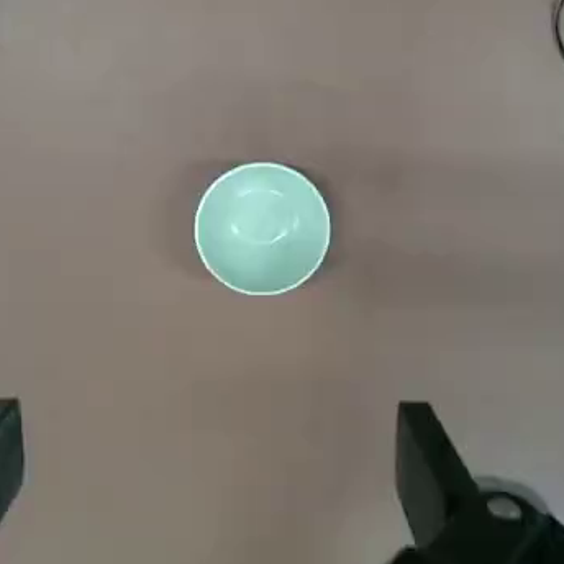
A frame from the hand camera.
**Determine how far the end effector tips are from the small pale green bowl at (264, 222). Roughly is fine.**
45 cm.

